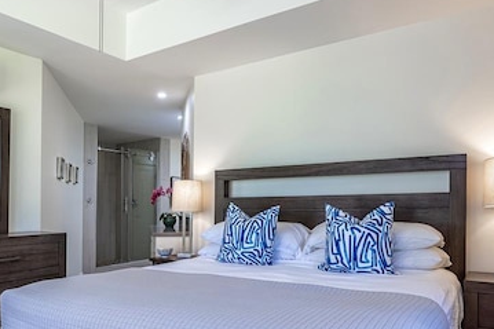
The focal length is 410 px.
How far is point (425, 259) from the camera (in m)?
2.467
